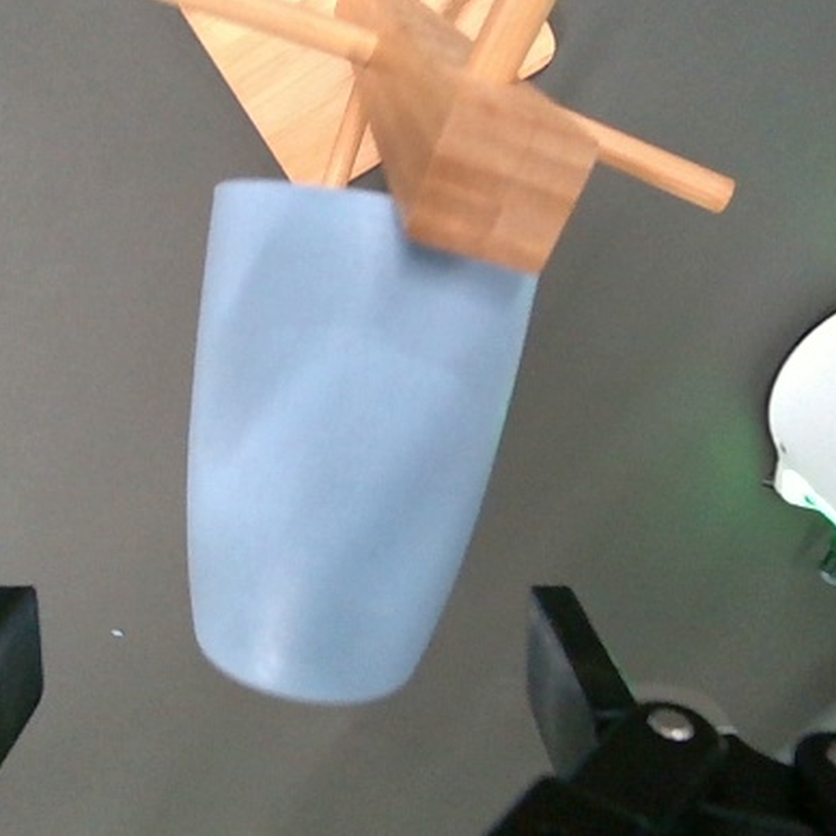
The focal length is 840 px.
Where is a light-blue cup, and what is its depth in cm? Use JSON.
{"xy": [356, 350], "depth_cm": 15.8}
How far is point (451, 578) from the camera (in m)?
0.189
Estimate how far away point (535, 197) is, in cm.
13.1
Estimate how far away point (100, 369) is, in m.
0.530
